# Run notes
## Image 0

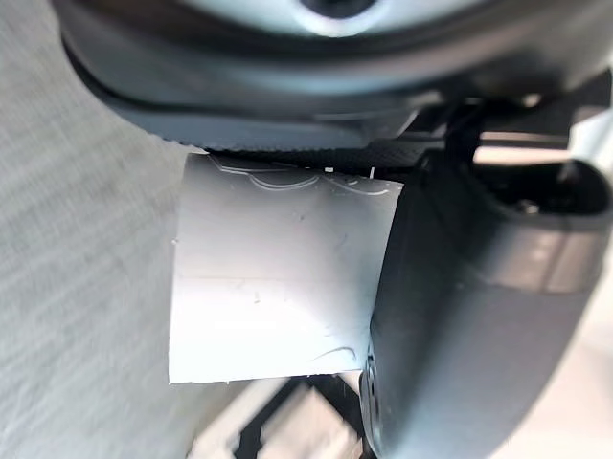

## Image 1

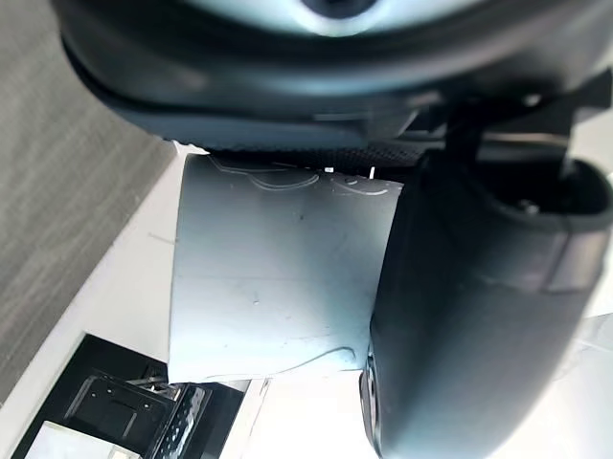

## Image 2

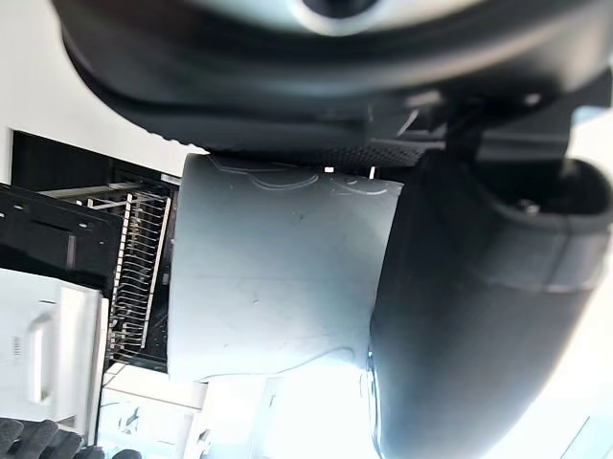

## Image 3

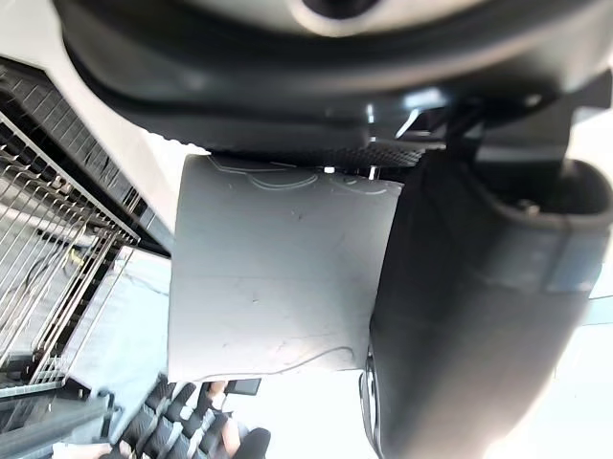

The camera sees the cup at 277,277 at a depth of seven centimetres.
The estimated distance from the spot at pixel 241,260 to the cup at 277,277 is one centimetre.
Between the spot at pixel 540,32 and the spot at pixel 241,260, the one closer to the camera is the spot at pixel 540,32.
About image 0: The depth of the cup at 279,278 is eight centimetres.
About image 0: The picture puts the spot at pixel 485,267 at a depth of four centimetres.
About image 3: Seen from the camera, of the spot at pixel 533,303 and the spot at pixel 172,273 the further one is the spot at pixel 172,273.
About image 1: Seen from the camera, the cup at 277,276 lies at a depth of seven centimetres.
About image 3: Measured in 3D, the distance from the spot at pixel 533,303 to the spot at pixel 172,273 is seven centimetres.
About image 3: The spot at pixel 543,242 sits four centimetres from the camera.
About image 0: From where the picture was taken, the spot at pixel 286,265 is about eight centimetres away.
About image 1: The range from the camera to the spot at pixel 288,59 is four centimetres.
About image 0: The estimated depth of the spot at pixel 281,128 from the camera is five centimetres.
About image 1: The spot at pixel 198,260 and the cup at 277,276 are two centimetres apart.
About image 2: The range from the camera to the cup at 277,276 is seven centimetres.
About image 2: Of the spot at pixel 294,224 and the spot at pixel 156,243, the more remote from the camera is the spot at pixel 156,243.
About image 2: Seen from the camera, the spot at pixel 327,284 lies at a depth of seven centimetres.
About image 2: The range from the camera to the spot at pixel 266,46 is four centimetres.
